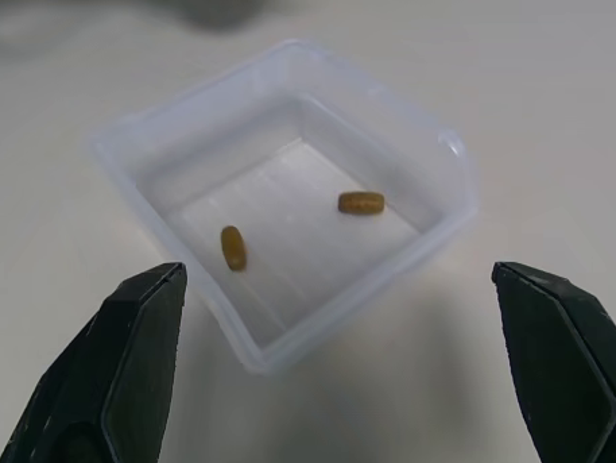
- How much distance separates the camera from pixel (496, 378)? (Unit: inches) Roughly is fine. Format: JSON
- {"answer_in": 6}
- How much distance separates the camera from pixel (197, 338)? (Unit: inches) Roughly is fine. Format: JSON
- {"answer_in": 7}
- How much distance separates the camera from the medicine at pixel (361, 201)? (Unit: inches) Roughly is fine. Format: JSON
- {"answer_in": 8}
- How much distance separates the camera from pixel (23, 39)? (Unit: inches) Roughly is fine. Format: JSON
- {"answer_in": 14}
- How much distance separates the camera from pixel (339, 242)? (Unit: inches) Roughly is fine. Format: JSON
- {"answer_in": 8}
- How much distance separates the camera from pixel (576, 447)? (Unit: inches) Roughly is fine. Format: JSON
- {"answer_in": 3}
